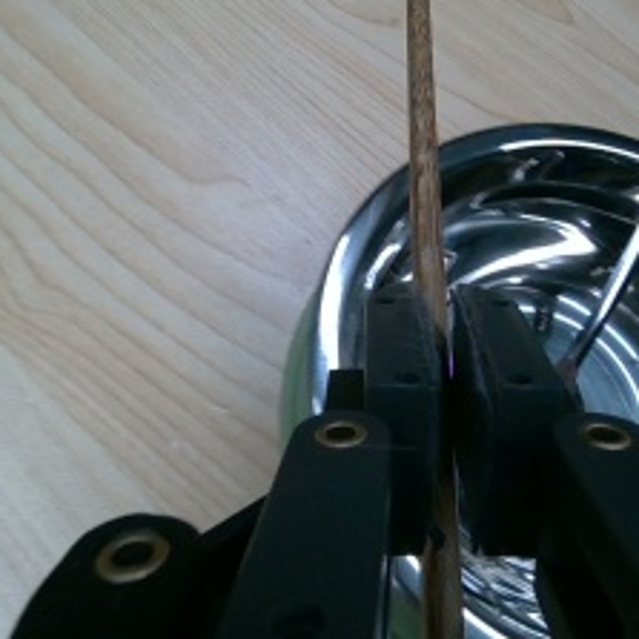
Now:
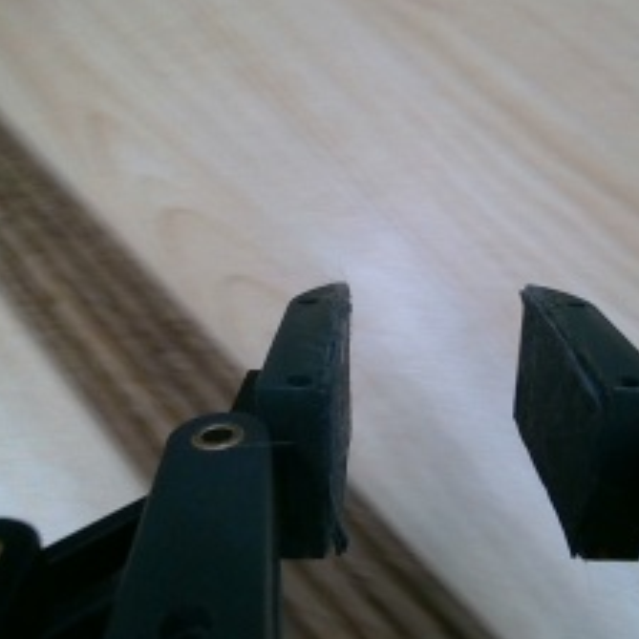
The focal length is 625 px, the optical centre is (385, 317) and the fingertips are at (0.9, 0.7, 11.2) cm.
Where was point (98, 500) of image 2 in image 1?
out of view
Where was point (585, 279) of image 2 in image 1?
[87, 231]
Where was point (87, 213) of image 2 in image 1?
out of view
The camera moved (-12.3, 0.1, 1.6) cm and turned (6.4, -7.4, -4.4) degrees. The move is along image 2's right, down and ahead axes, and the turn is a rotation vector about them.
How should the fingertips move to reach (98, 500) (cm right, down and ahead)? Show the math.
Same point in image 1: out of view, so can't triangulate
Depth by eye ≈ 14.0 cm
Right of the camera = (x - centre x) · depth / focal length = (98 - 385) · 14.0 / 625 = -6.4 cm
Down from the camera = (y - centre y) · depth / focal length = (500 - 317) · 14.0 / 625 = 4.1 cm
From the fingertips = (right, down, depth) - fingertips = (-6.4, 4.1, 14.0) - (0.9, 0.7, 11.2) = (-7.3, 3.4, 2.8) cm
Would the fingertips close on that exact spot? no
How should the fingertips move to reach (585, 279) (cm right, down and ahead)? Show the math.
Same point in image 1: (87, 231)
Lens distortion: small
Without the rotation = (87, 231) rotated by (-6.4, 7.4, 4.4) degrees = (188, 286)
Disparity in x = 188 - 585 = -397 px
Pixels from centre = 188 - 385 = -197 px
Depth = (focal length · move right - pixels from centre · move ahead) / disparity = (625 · (-12.3) - (-197) · 1.6) / (-397) = (-7687.5 - (-315.2)) / (-397) = -7372.3 / (-397) = 18.6 cm
Right of the camera = (x - centre x) · depth / focal length = (585 - 385) · 18.6 / 625 = 6.0 cm
Down from the camera = (y - centre y) · depth / focal length = (279 - 317) · 18.6 / 625 = -1.1 cm
From the fingertips = (right, down, depth) - fingertips = (6.0, -1.1, 18.6) - (0.9, 0.7, 11.2) = (5.1, -1.8, 7.4) cm
Would the fingertips close on that exact spot? no
